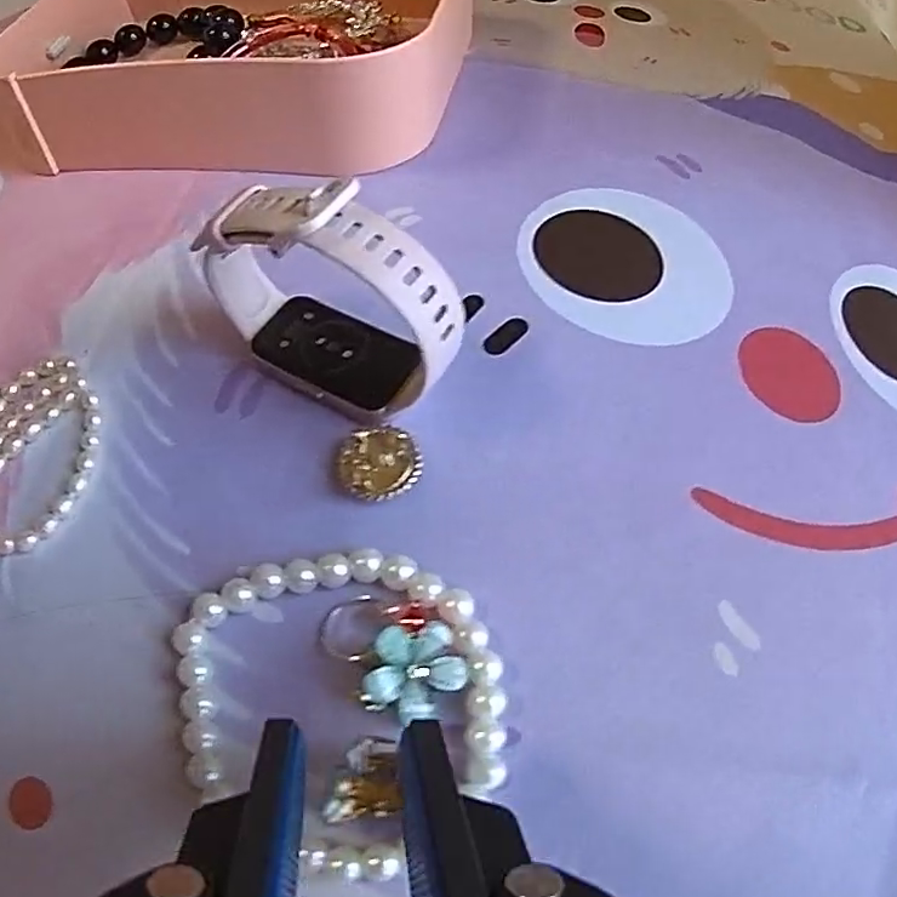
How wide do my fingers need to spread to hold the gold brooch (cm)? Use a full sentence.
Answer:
To grasp the gold brooch, the gripper must open about 2.2 centimeters.
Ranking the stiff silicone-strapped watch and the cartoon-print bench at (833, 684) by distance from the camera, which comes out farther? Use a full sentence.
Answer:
Between the stiff silicone-strapped watch and the cartoon-print bench, the greater distance from the camera belongs to the stiff silicone-strapped watch.
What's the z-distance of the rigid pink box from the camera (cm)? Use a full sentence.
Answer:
The camera is separated from the rigid pink box by 19.9 centimeters.
